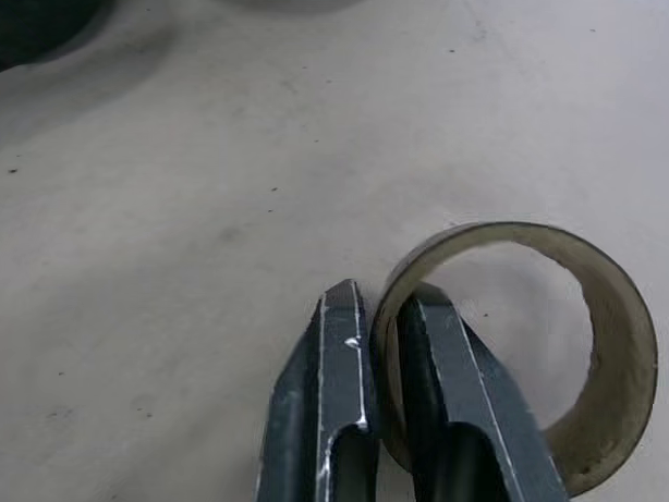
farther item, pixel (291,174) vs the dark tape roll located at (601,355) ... pixel (291,174)
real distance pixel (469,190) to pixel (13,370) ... 11 cm
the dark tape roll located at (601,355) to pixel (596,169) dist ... 6 cm
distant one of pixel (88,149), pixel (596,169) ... pixel (596,169)
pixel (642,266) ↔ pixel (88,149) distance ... 15 cm
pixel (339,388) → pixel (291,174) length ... 6 cm
